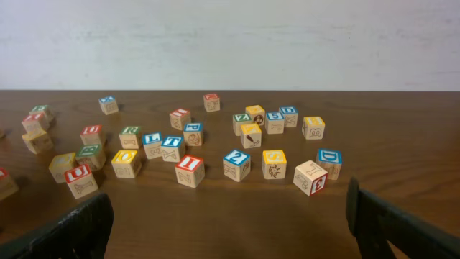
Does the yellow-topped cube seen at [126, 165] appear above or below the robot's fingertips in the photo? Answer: above
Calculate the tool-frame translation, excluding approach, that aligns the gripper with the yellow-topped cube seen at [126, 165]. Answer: left 146 mm, then down 115 mm
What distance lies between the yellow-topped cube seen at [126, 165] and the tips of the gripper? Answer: 280 mm
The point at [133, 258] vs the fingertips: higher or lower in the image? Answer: lower
